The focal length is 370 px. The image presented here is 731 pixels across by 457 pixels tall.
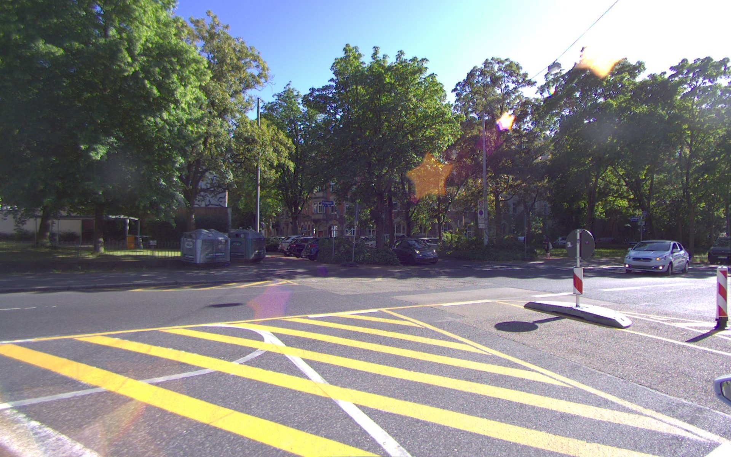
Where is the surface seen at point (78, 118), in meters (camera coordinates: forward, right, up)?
(14.60, -11.28, 4.22)

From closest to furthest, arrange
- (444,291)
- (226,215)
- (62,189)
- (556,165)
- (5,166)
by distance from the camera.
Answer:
(444,291) < (62,189) < (5,166) < (556,165) < (226,215)

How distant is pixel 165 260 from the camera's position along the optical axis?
52.7 ft

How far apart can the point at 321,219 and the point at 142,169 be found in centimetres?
4680

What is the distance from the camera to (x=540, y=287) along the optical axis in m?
10.5

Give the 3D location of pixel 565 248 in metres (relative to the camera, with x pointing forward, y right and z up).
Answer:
(7.42, 3.91, -0.32)

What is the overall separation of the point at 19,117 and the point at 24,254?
530 centimetres

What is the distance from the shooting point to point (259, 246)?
62.0 ft

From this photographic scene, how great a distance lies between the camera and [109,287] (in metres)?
10.8

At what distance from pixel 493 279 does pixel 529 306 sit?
515 centimetres

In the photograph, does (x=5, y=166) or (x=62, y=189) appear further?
(x=5, y=166)

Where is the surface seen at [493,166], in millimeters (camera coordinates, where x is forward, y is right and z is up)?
(27856, 9335, 4577)

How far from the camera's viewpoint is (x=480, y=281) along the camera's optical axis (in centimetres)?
1227

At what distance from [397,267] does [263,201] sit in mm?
31533

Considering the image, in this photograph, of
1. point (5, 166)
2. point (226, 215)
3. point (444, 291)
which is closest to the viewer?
point (444, 291)

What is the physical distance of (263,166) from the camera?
2538cm

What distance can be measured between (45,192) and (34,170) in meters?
1.21

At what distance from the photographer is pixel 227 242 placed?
1665cm

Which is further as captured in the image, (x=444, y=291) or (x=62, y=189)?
(x=62, y=189)

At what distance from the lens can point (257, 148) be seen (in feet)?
67.8

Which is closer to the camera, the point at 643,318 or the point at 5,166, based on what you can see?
the point at 643,318

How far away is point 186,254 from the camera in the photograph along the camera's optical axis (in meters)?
16.0

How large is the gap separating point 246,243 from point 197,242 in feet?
8.74
